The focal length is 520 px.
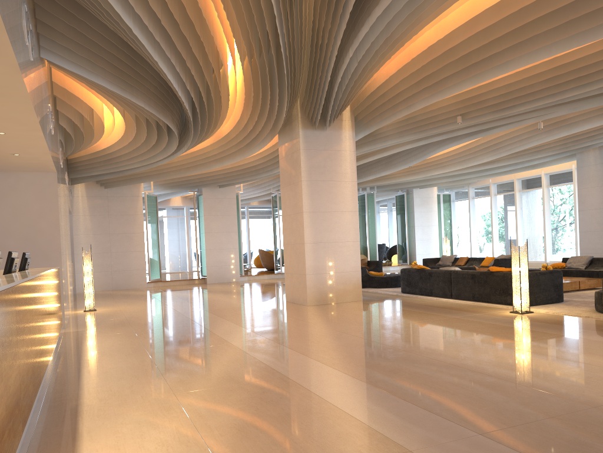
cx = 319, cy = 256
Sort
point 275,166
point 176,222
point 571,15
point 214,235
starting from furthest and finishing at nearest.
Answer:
point 176,222, point 214,235, point 275,166, point 571,15

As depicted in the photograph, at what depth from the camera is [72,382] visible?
4.94 metres

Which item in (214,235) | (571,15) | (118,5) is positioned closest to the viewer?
(118,5)

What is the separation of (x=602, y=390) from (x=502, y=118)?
7870mm

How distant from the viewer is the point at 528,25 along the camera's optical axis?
654 cm

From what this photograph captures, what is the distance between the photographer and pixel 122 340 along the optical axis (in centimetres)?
724

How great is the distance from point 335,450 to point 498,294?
689cm

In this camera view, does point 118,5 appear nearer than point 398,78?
Yes

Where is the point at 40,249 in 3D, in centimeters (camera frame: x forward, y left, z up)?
(854, 457, 11)

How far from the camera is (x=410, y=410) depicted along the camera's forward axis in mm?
3653

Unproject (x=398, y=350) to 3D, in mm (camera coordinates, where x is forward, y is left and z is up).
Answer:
(5716, -862, -1027)

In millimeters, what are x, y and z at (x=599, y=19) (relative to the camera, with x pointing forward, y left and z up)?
(6014, -3220, 2731)

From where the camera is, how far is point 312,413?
12.1ft

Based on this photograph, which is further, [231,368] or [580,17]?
[580,17]

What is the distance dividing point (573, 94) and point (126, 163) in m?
10.7

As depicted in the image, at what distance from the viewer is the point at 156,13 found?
17.8 feet

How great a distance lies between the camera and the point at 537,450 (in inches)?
113

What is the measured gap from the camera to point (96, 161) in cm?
1440

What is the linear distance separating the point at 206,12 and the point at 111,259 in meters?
13.6

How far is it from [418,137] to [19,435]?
10316mm

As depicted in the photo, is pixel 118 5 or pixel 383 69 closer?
pixel 118 5

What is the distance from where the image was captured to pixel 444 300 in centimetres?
1033

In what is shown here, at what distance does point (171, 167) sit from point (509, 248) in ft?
45.1
